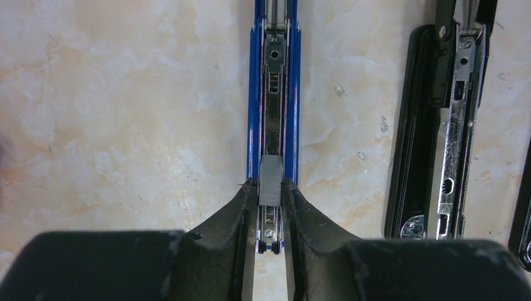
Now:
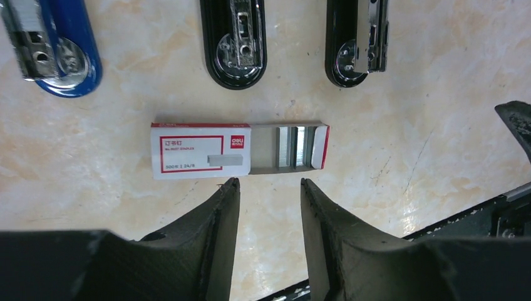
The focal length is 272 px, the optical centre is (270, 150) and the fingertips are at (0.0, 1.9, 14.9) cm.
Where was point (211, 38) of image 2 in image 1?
[399, 213]
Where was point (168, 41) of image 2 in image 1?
[355, 211]
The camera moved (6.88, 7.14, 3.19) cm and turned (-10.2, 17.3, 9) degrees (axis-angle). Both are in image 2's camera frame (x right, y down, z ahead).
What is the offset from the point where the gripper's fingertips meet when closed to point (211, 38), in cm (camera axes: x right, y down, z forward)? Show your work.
Match in image 1: (399, 213)
Lens distortion: small
With the camera's turn undone = (399, 213) rotated by (10.2, -17.3, -9) degrees = (311, 147)
Parallax in y = 147 - 38 = 109 px
Pixels from centre = 147 - 150 = -3 px
Depth = (focal length * move down - pixels from centre * move ahead) / parallax = (272 * 7.14 - (-3) * 3.19) / 109 = (1942.08 - (-9.57)) / 109 = 1951.65 / 109 = 17.9 cm
Right of the camera = (x - centre x) * depth / focal length = (211 - 270) * 17.9 / 272 = -3.9 cm
Down from the camera = (y - centre y) * depth / focal length = (38 - 150) * 17.9 / 272 = -7.4 cm
From the fingertips = (right, down, depth) - fingertips = (-3.9, -7.4, 17.9) - (0.0, 1.9, 14.9) = (-3.9, -9.3, 3.0) cm
Between the fingers? no
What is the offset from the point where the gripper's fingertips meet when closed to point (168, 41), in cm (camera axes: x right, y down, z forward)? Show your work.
Match in image 1: (355, 211)
Lens distortion: small
With the camera's turn undone = (355, 211) rotated by (10.2, -17.3, -9) degrees = (274, 153)
Parallax in y = 153 - 41 = 112 px
Pixels from centre = 153 - 150 = 3 px
Depth = (focal length * move down - pixels from centre * move ahead) / parallax = (272 * 7.14 - 3 * 3.19) / 112 = (1942.08 - 9.57) / 112 = 1932.51 / 112 = 17.3 cm
Right of the camera = (x - centre x) * depth / focal length = (168 - 270) * 17.3 / 272 = -6.5 cm
Down from the camera = (y - centre y) * depth / focal length = (41 - 150) * 17.3 / 272 = -6.9 cm
From the fingertips = (right, down, depth) - fingertips = (-6.5, -6.9, 17.3) - (0.0, 1.9, 14.9) = (-6.5, -8.8, 2.4) cm
Between the fingers? no
